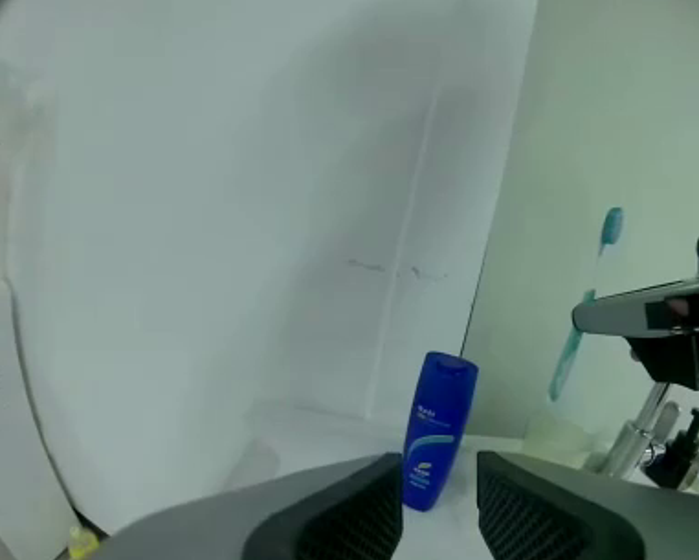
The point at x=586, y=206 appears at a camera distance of 375 millimetres.
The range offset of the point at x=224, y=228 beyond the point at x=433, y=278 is 59 millimetres.
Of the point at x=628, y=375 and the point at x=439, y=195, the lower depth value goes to the point at x=439, y=195.
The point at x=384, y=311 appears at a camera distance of 317 millimetres.
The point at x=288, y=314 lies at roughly 345 millimetres from the camera.
